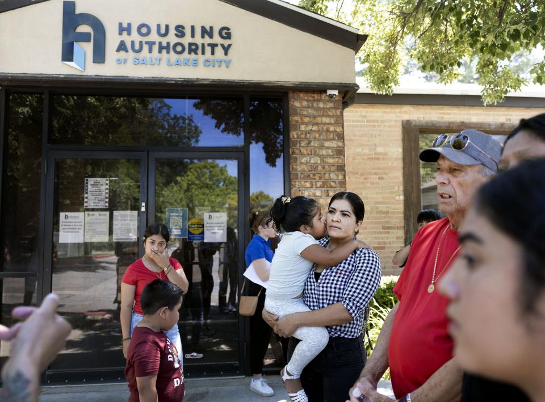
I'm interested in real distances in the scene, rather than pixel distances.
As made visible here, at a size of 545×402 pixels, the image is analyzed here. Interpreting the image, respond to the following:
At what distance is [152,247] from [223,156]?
1.77 meters

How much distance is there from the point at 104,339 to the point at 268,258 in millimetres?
2306

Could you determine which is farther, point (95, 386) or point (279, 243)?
point (95, 386)

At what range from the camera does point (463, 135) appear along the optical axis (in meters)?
1.89

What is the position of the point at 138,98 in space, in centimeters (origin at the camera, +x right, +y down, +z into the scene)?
(-173, -133, 520)

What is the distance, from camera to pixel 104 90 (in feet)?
16.5

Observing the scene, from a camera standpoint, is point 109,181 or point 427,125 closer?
point 109,181

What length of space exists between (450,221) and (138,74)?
157 inches

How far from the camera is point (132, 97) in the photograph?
520 cm

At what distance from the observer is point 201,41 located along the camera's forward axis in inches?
190

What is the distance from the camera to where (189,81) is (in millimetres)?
4742

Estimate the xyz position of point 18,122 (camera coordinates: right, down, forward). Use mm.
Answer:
(-3187, -979, 5027)

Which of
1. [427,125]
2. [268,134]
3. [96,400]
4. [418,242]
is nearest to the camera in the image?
[418,242]

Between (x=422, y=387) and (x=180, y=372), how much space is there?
5.52 ft

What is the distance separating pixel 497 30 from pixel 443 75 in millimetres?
2251

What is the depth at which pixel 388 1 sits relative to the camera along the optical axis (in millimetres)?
7633

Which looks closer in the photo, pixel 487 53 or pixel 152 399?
pixel 152 399

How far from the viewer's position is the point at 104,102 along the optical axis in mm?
5176

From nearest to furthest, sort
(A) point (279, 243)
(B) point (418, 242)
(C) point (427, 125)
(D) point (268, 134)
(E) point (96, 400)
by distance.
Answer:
1. (B) point (418, 242)
2. (A) point (279, 243)
3. (E) point (96, 400)
4. (D) point (268, 134)
5. (C) point (427, 125)

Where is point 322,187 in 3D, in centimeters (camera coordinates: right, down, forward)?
(61, -16, 493)

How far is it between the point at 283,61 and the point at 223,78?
0.75 metres

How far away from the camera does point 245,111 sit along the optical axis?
520 centimetres

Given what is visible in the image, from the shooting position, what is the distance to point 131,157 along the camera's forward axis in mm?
5094
